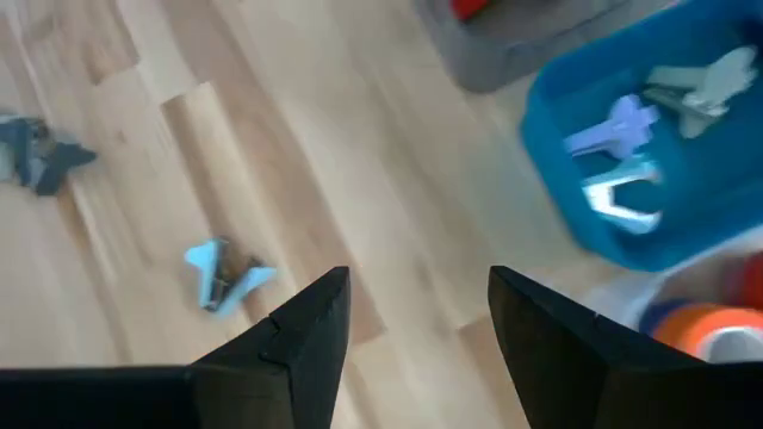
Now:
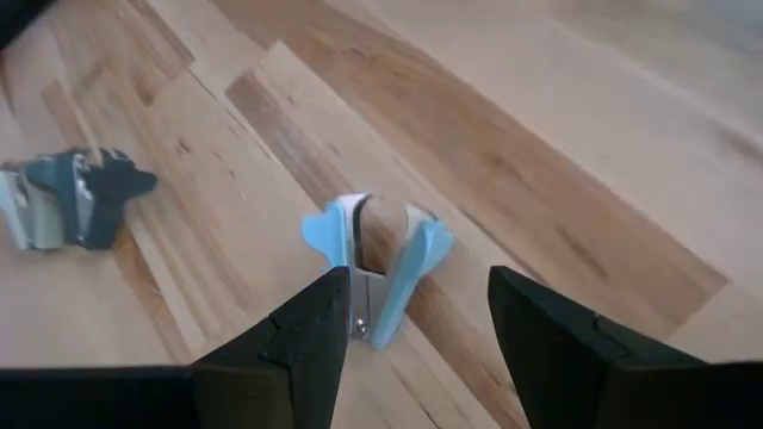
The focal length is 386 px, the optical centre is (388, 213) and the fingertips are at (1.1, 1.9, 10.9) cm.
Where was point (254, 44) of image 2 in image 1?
[189, 74]
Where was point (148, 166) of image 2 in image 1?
[90, 141]
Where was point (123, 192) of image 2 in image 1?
[69, 162]
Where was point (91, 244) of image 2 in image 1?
[38, 192]
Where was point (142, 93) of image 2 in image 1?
[91, 70]
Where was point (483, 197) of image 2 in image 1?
[298, 255]
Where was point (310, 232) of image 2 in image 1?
[193, 257]
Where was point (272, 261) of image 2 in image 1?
[172, 246]
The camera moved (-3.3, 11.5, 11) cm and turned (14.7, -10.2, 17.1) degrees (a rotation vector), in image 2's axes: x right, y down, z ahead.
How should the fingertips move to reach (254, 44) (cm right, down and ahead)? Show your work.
In image 1: (189, 74)
Lens distortion: small
With the camera's turn undone = (189, 74) rotated by (-14.7, 10.2, -17.1) degrees = (260, 230)
Parallax in y = 230 - 44 = 186 px
Pixels from centre = 230 - 213 = 17 px
Depth = (focal length × move down - pixels from centre × move ahead) / parallax = (386 × 11.5 - 17 × 11) / 186 = (4439 - 187) / 186 = 4252 / 186 = 22.9 cm
Right of the camera = (x - centre x) × depth / focal length = (254 - 388) × 22.9 / 386 = -7.9 cm
Down from the camera = (y - centre y) × depth / focal length = (44 - 213) × 22.9 / 386 = -10.0 cm
Offset = (right, down, depth) - fingertips = (-7.9, -10.0, 22.9) - (1.1, 1.9, 10.9) = (-9.0, -11.9, 12.0) cm
If I closed now, would that point be between the fingertips? no
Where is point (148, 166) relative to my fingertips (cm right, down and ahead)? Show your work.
In image 1: (90, 141)
Lens distortion: small
With the camera's turn undone = (90, 141) rotated by (-14.7, 10.2, -17.1) degrees = (191, 314)
Parallax in y = 314 - 166 = 148 px
Pixels from centre = 314 - 213 = 101 px
Depth = (focal length × move down - pixels from centre × move ahead) / parallax = (386 × 11.5 - 101 × 11) / 148 = (4439 - 1111) / 148 = 3328 / 148 = 22.5 cm
Right of the camera ≈ -14.2 cm
Down from the camera ≈ -2.8 cm
Offset = (right, down, depth) - fingertips = (-14.2, -2.8, 22.5) - (1.1, 1.9, 10.9) = (-15.3, -4.7, 11.6) cm
If I closed now, would that point be between the fingertips? no
